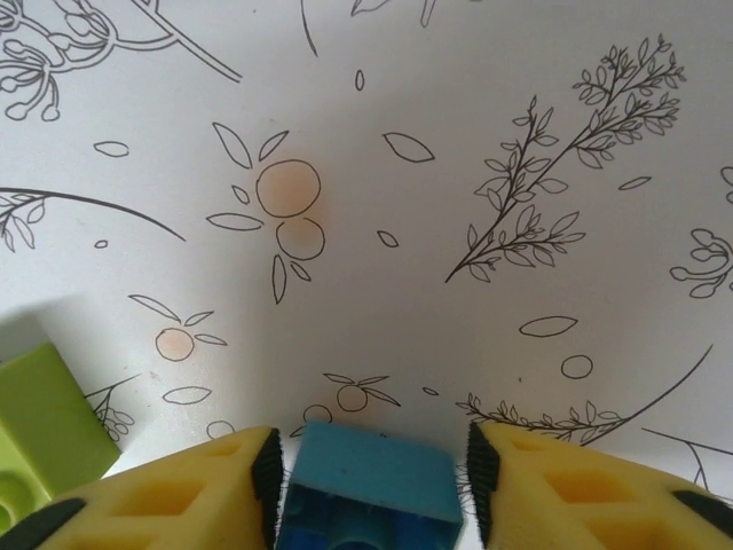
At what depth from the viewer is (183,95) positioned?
0.083 metres

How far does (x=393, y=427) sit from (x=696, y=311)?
66 mm

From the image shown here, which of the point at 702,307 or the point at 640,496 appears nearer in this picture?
the point at 640,496

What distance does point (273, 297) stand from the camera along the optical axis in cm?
9.2

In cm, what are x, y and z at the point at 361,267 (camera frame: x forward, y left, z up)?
(8.9, 0.2, 0.1)

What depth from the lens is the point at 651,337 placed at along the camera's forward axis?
89 mm

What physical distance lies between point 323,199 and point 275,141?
0.046ft

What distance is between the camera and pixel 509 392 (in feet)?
0.309

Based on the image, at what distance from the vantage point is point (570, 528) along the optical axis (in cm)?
5.4

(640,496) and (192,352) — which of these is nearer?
(640,496)

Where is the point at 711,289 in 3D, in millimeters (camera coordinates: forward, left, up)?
(86, -66, -3)

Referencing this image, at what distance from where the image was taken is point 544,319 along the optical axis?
0.090 metres

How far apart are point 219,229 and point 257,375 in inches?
1.27

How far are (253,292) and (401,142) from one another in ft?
0.138

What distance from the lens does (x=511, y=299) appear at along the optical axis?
0.089 m

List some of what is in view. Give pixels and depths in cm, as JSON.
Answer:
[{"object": "blue lego", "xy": [367, 499], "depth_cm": 8.0}]

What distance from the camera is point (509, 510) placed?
0.223 ft
